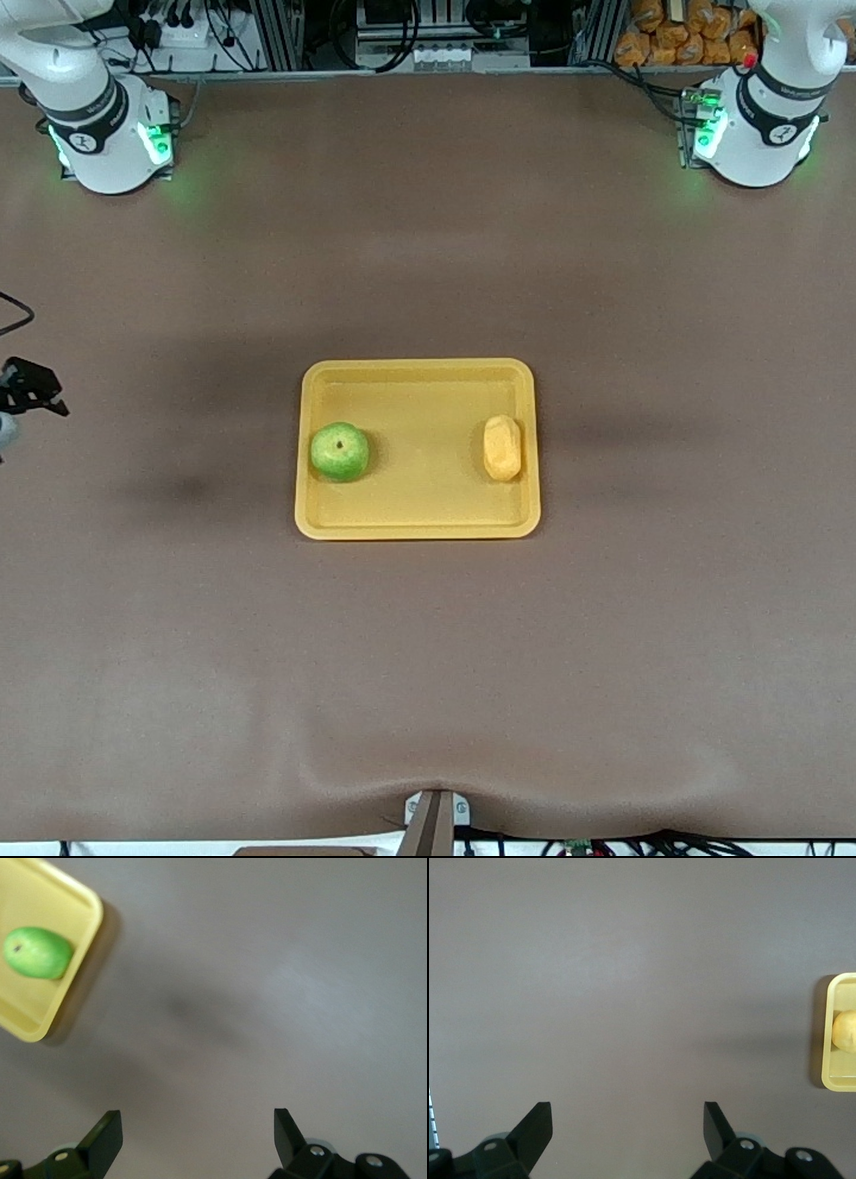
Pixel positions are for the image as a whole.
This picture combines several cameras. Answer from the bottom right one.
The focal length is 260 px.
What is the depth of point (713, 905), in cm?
56.8
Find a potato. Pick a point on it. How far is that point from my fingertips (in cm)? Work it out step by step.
Where the fingertips would meet: pixel (628, 1119), depth ≈ 16.4 cm
Potato: pixel (845, 1030), depth ≈ 53.3 cm
Ahead = object depth - fingertip depth = 53.3 - 16.4 = 36.9 cm
Right of the fingertips ≈ 42.9 cm
Down from the fingertips ≈ -4.2 cm
Straight-line distance = √(ahead² + right² + down²) = √(36.9² + 42.9² + (-4.2)²) = 56.7 cm
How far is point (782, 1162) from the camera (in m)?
0.101
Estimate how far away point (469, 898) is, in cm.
63.2
